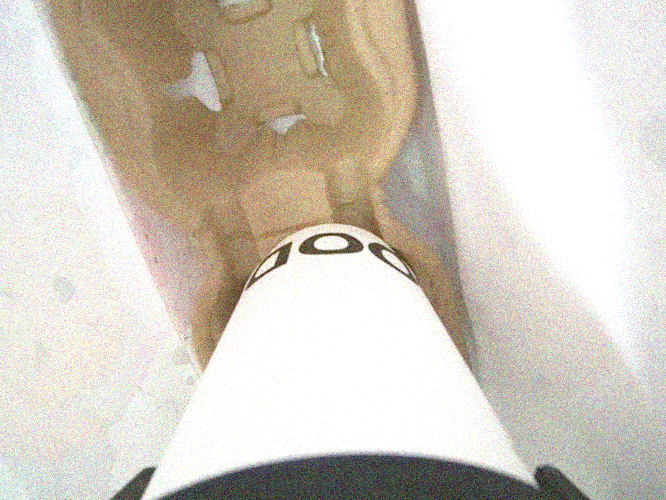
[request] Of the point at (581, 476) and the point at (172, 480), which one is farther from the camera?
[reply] the point at (581, 476)
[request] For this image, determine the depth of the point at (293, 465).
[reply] 2.2 inches
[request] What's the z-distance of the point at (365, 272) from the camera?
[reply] 4.1 inches
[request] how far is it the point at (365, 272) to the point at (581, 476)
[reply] 5.2 inches
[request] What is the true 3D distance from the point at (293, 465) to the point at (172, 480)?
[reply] 0.8 inches
